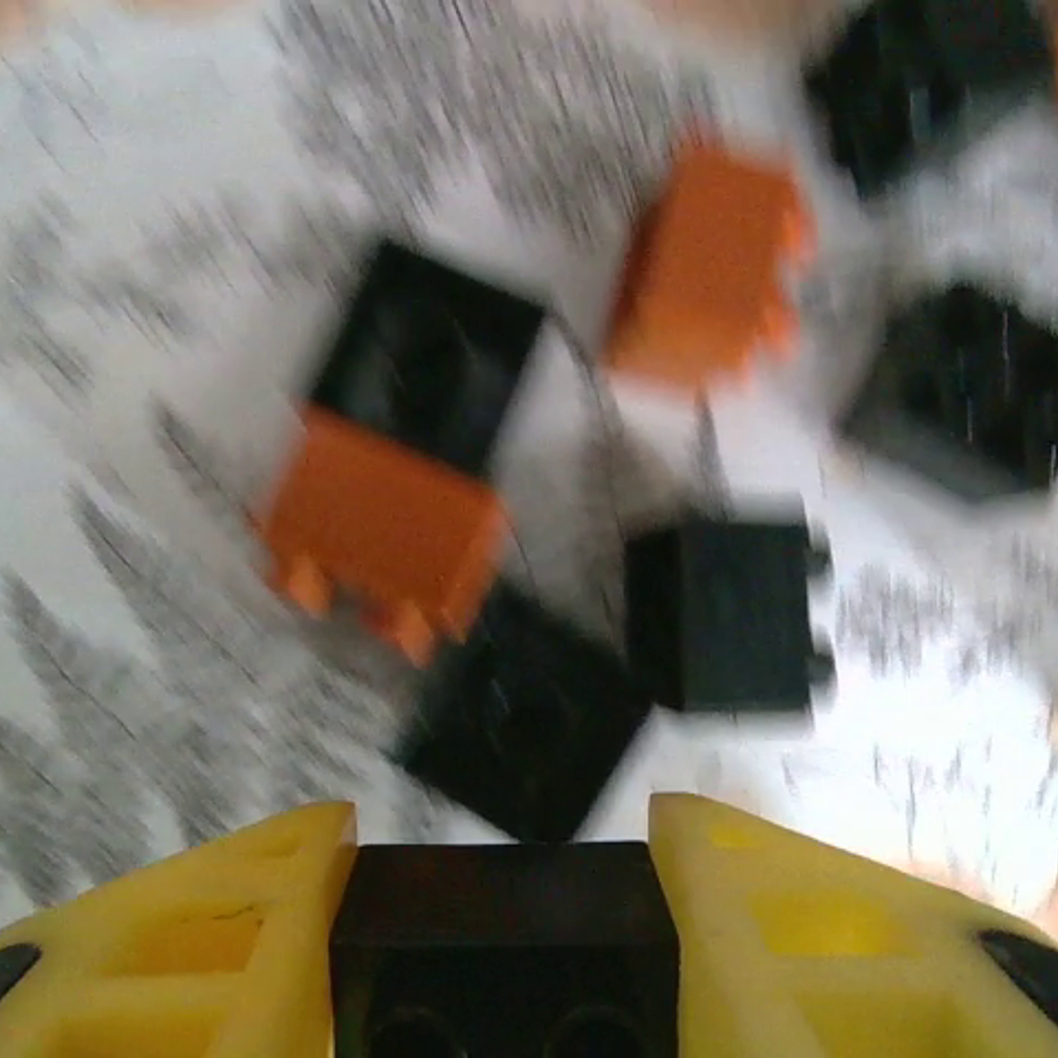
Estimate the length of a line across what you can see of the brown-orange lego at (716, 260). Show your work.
Actual size ≈ 3.6 cm
Edges: (690, 387), (738, 158)
Apparent size = sqrt((738 - 690)^2 + (387 - 158)^2) = 234 px
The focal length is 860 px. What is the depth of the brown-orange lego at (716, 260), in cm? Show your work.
Depth = focal length * actual size / apparent size = 860 * 3.6 / 234 = 13.2 cm
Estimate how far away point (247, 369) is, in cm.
15.0
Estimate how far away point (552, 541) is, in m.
0.152
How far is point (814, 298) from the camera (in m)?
0.162
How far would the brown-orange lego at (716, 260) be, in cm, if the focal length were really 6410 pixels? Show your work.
Depth = focal length * actual size / apparent size = 6410 * 3.6 / 234 = 98.6 cm
